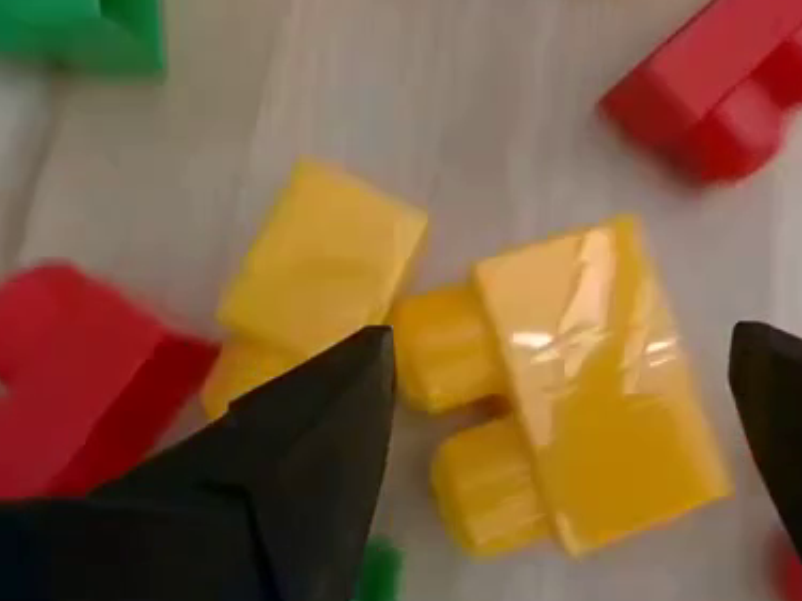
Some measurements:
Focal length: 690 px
If this photo were mirrored top-to-bottom, would the yellow brick located at (582, 381) appear on the right or left of the red block located at (16, 381)? Right.
If the yellow brick located at (582, 381) were pushed directly away from the red block located at (16, 381), would it move to the right or left in the image? Right.
